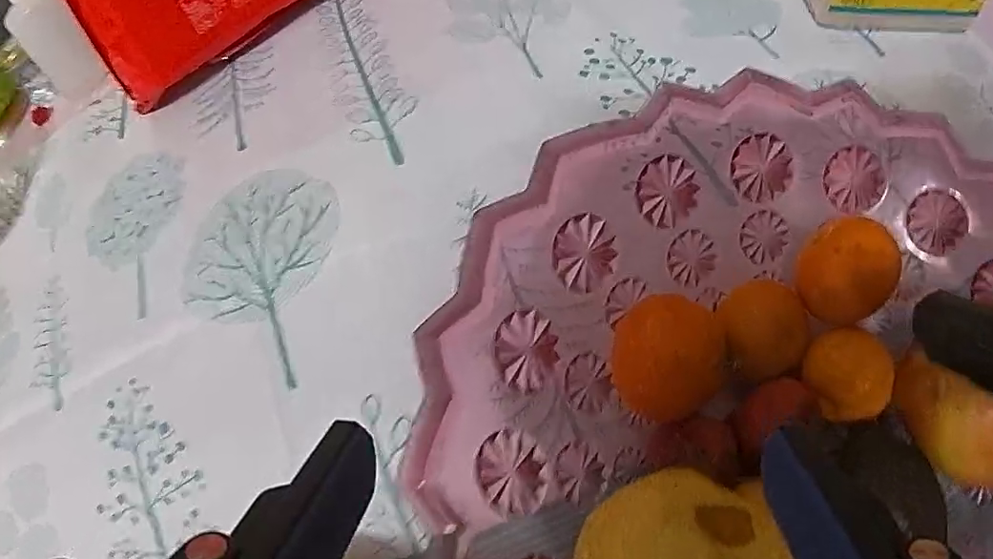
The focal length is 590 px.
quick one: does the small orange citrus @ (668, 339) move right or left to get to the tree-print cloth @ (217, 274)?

Left.

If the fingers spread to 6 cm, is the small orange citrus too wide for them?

No.

